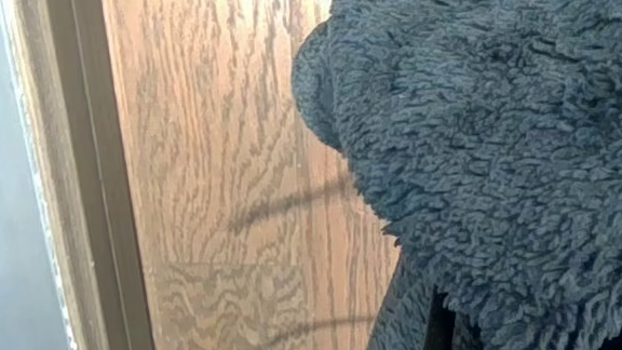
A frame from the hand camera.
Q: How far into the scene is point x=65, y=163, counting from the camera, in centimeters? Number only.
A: 45.0
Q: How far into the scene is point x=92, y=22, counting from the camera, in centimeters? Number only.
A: 47.4
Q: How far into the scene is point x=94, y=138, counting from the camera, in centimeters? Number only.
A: 47.6
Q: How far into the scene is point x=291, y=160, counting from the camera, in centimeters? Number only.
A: 49.4
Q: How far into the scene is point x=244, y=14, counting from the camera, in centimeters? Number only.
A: 47.0
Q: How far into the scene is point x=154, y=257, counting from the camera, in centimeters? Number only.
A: 53.3
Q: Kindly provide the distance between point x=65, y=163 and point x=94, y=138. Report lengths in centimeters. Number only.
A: 3.1
